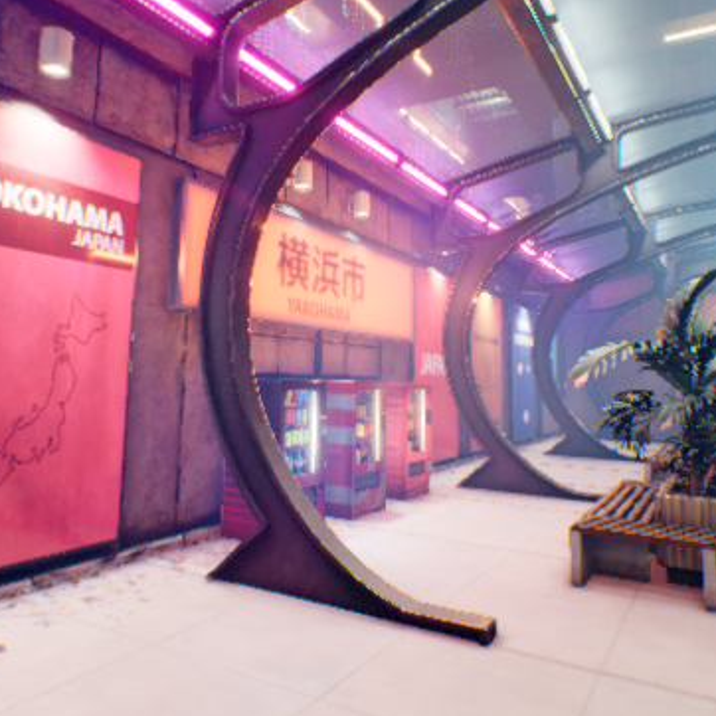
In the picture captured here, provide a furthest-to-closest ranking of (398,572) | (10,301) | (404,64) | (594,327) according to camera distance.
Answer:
(594,327), (404,64), (398,572), (10,301)

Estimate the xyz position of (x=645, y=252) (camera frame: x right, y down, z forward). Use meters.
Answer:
(8.07, -3.06, 17.91)

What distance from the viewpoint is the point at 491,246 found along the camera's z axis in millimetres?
12752

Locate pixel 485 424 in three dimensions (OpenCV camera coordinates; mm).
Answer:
(2487, 1230, 12725)

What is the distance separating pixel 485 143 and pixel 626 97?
8.18 meters

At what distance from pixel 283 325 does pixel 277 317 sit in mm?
316

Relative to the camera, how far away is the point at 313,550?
6194 mm

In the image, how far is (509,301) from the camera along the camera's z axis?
2066cm

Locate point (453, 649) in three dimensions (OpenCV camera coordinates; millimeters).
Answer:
(735, 2234, 5202)

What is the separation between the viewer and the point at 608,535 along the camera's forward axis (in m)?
6.72

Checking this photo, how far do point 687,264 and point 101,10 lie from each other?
80.3ft

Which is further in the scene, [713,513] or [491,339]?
[491,339]

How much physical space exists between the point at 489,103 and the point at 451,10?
25606 mm

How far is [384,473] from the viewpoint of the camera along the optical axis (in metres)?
10.6

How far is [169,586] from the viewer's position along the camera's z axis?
644 cm

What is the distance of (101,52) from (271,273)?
3.65m

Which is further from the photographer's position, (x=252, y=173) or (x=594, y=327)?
(x=594, y=327)

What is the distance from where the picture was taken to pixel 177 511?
8.01 metres

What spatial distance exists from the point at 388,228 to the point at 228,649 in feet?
31.3

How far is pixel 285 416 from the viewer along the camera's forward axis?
8488mm

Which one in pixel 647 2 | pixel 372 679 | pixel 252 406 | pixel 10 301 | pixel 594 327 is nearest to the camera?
pixel 372 679

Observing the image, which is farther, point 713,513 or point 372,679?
point 713,513

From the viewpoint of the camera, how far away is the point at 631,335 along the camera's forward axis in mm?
26188
